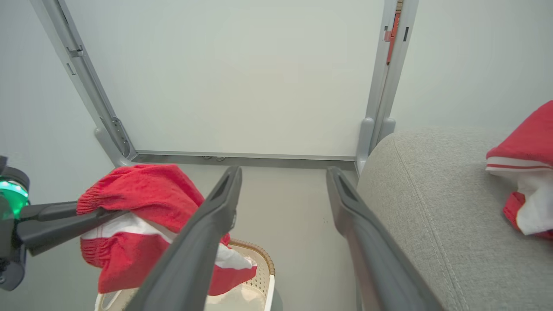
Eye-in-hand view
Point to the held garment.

(143, 203)

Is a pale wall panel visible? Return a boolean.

True

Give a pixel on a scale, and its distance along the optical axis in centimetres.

I can't find the scale in this picture.

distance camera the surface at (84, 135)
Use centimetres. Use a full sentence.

The photo places the surface at (84, 135) at a depth of 68.2 cm.

